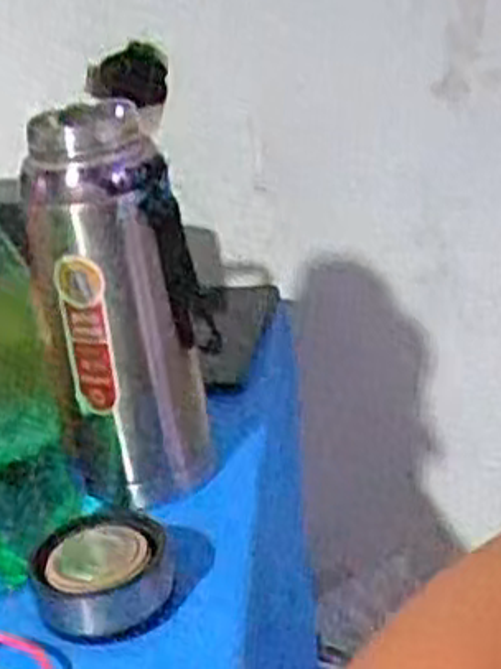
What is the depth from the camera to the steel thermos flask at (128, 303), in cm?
64.0
